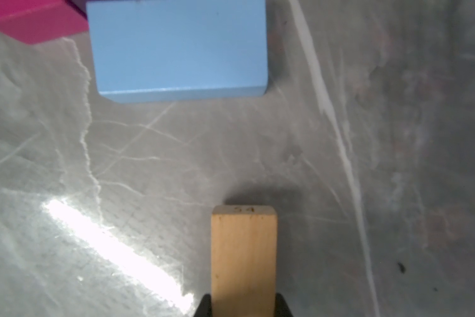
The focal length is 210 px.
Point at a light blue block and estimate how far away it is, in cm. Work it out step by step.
Pixel: (173, 49)
Endpoints: (92, 52), (266, 45)
Size in the image = sqrt((266 - 92)^2 + (52 - 45)^2) = 174 px
Real size ≈ 6.0 cm
Depth = focal length * real size / size in the image = 210 * 6.0 / 174 = 7.2 cm
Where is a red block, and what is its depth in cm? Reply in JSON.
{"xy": [34, 21], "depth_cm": 7.5}
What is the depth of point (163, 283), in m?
0.101
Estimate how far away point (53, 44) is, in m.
0.086
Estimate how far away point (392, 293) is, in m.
0.105
